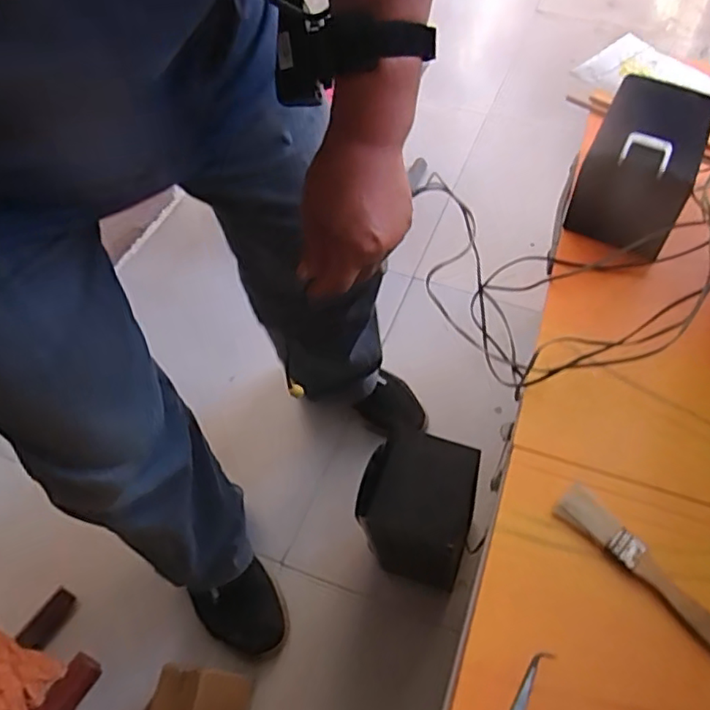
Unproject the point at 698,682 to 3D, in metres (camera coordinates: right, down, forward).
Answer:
(0.213, 0.200, 0.357)

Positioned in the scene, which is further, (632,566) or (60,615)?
(60,615)

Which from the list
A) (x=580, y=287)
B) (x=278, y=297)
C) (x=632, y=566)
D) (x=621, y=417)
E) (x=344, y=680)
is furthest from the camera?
(x=344, y=680)

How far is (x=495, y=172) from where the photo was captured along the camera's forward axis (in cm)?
180.6

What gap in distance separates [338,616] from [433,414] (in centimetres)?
37.5

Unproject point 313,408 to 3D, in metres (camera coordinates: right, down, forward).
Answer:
(-0.066, 0.088, 1.049)

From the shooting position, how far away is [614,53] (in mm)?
700

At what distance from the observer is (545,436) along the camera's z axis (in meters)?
0.449

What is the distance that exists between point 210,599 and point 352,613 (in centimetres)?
20.1

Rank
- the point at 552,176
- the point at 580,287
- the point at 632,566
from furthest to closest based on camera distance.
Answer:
the point at 552,176
the point at 580,287
the point at 632,566

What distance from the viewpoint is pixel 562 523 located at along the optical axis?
41.0cm

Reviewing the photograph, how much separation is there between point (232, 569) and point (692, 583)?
65.2 cm

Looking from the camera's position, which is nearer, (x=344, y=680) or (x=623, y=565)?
(x=623, y=565)

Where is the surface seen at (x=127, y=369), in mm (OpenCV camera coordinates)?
(-197, 10, 551)

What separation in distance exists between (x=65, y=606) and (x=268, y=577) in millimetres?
290

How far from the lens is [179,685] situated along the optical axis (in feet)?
2.621

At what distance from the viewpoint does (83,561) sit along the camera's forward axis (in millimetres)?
961

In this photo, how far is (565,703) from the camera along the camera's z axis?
1.186ft

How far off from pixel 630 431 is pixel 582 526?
3.66 inches

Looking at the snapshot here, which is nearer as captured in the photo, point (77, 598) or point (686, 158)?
point (686, 158)

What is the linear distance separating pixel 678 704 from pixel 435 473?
0.373 metres

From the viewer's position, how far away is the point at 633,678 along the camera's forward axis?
1.189 ft

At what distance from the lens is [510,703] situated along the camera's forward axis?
0.365 meters
